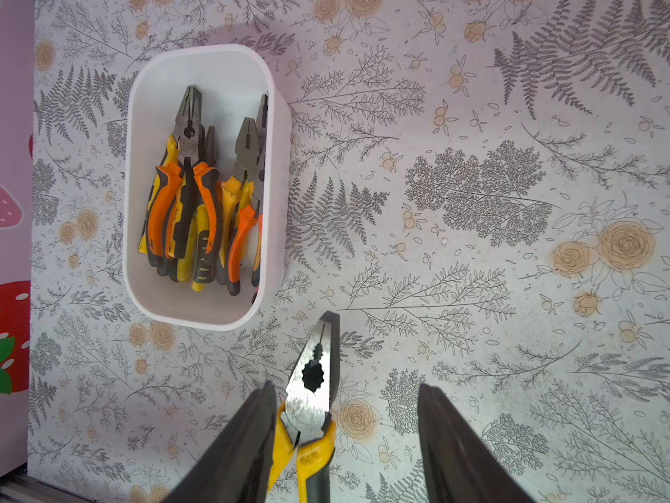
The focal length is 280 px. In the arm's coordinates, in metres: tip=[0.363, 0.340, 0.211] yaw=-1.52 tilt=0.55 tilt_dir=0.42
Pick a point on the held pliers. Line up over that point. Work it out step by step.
Held pliers: at (310, 392)
Going straight down, the gripper lands at: (386, 309)
Error right in the image: about -0.026 m
Error up in the image: about -0.014 m
Image right, in the arm's axes = (cos(yaw), sin(yaw)) = (cos(-1.52), sin(-1.52)) = (0.051, -0.999)
Image up, in the arm's axes = (-sin(yaw), cos(yaw)) = (0.999, 0.051)
Move = error right * image right + error up * image up = -0.026 * (0.051, -0.999) + (-0.014) * (0.999, 0.051) = (-0.015, 0.025) m
New position = tip + move = (0.363, 0.340) + (-0.015, 0.025) = (0.348, 0.365) m
Distance to move = sqrt((-0.015)^2 + 0.025^2) = 0.029 m
Lined up before moving (within 0.02 m)? 0.029 >= 0.02, so no
